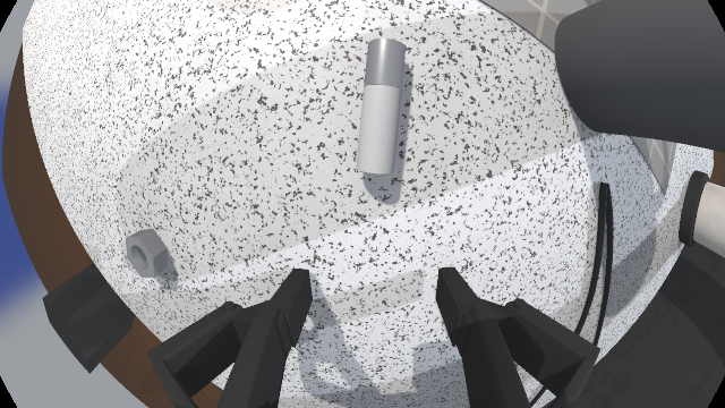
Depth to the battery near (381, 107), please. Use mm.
81 millimetres
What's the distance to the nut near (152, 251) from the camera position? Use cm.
10.1 centimetres
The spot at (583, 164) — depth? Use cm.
9.8 centimetres
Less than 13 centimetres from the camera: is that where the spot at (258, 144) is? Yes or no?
yes
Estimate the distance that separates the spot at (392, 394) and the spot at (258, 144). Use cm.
18.2 centimetres
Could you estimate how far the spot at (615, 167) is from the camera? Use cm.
9.8 centimetres
